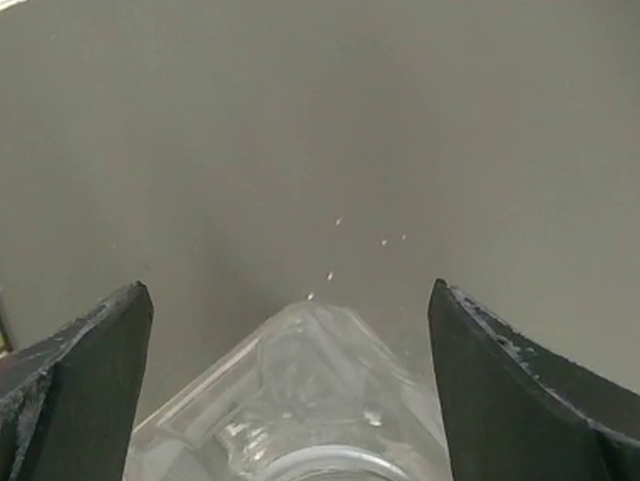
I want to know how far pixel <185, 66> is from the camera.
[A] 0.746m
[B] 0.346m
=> B
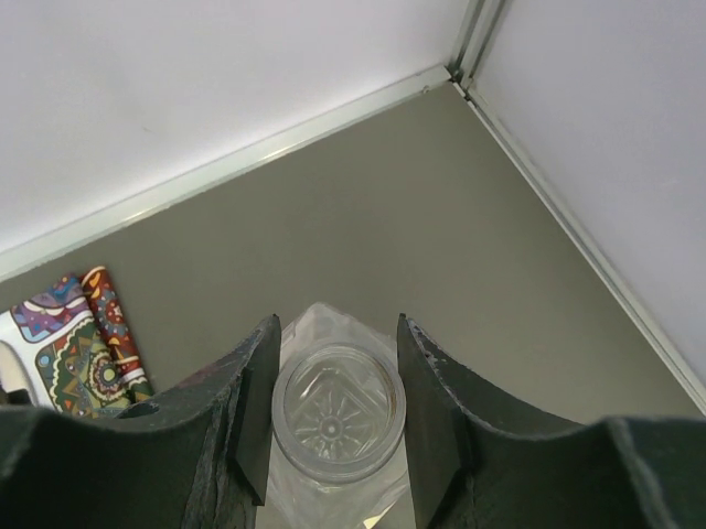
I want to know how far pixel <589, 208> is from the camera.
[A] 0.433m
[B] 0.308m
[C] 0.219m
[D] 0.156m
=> A
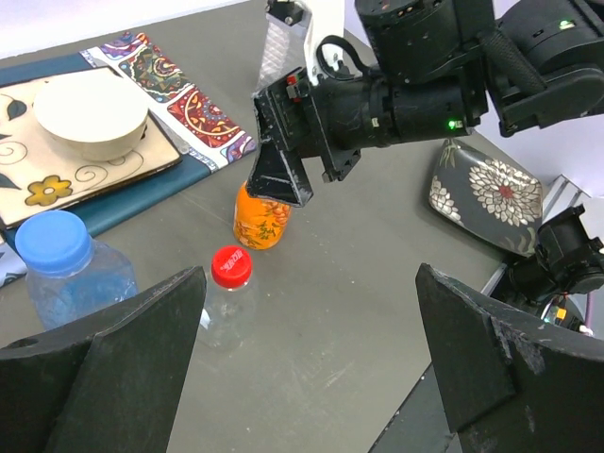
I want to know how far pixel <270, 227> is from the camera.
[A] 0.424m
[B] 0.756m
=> A
